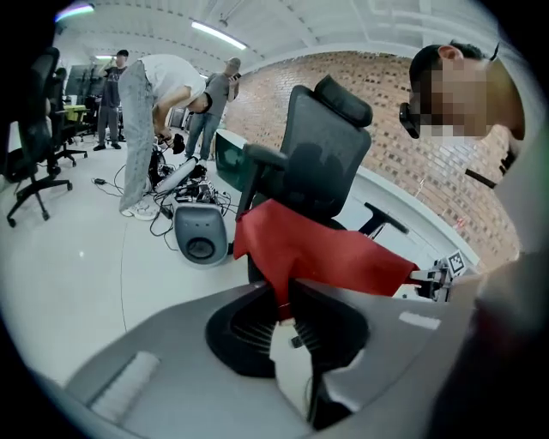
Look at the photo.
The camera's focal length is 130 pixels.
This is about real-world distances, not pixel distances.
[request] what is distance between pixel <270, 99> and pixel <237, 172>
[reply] 155.1 centimetres
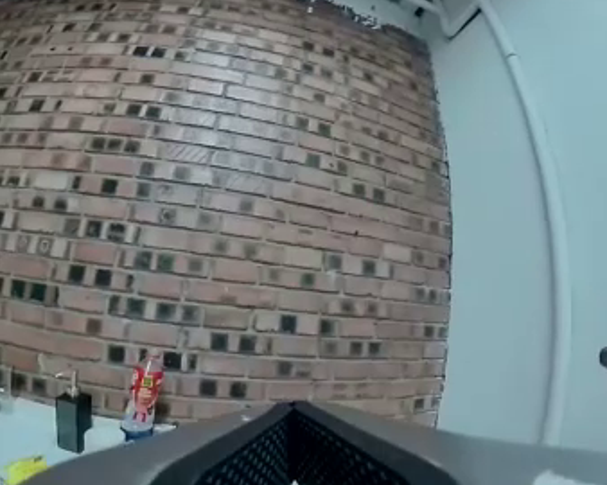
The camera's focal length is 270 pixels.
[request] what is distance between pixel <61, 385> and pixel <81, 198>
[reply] 49.0 centimetres
